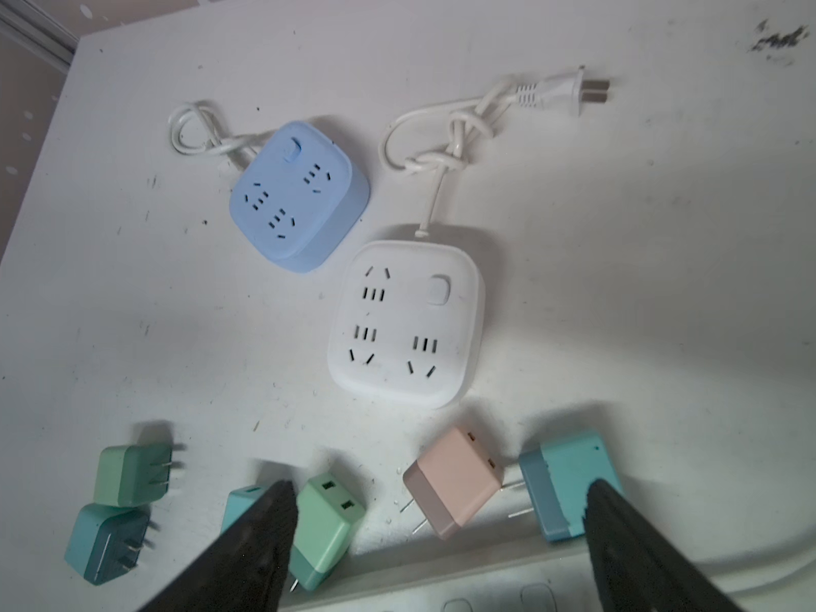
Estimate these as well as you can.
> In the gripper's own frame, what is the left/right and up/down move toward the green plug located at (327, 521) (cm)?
The move is 7cm to the left and 12cm down.
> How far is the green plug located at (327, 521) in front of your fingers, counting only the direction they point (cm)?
It's 7cm.
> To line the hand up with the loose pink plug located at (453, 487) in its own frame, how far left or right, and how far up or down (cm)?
The alignment correction needed for the loose pink plug located at (453, 487) in the tool frame is 1cm to the right and 9cm down.
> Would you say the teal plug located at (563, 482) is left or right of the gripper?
Right for the teal plug located at (563, 482).
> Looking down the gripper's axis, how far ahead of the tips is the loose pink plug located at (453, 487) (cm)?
Something like 7cm.
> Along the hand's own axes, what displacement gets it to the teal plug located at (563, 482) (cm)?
In the end effector's own frame, reaching the teal plug located at (563, 482) takes a move of 6cm to the right, 7cm down and 6cm forward.
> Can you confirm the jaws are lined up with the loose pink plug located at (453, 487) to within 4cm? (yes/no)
no
